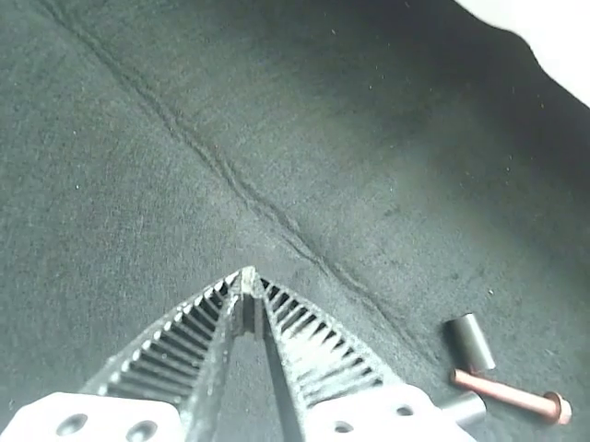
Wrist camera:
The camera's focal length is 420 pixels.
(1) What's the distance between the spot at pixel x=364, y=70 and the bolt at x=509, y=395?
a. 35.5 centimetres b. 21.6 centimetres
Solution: b. 21.6 centimetres
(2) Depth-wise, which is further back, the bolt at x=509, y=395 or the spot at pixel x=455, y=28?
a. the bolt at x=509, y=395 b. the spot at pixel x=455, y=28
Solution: b. the spot at pixel x=455, y=28
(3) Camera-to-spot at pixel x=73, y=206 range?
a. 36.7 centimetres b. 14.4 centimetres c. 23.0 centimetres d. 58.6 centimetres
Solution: c. 23.0 centimetres
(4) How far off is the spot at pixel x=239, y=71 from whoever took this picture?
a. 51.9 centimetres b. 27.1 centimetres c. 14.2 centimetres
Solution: b. 27.1 centimetres
